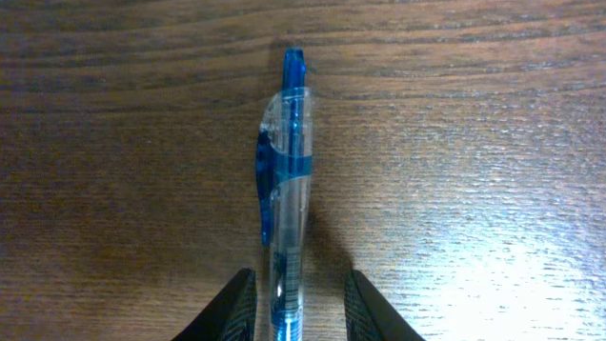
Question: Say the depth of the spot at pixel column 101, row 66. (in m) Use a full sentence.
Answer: The depth of the spot at pixel column 101, row 66 is 0.093 meters.

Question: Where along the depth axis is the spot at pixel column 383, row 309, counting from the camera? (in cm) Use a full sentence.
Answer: Seen from the camera, the spot at pixel column 383, row 309 lies at a depth of 6.8 centimeters.

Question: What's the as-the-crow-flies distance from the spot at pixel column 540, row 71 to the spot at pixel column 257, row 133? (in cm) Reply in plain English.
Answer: Straight-line distance, the spot at pixel column 540, row 71 to the spot at pixel column 257, row 133: 8.0 centimeters.

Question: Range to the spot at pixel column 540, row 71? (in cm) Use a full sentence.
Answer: From where the picture was taken, the spot at pixel column 540, row 71 is about 8.2 centimeters away.

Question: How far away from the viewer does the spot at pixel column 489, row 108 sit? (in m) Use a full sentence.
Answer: The spot at pixel column 489, row 108 lies at roughly 0.085 meters from the camera.

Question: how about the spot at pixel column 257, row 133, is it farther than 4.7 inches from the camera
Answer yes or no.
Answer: No

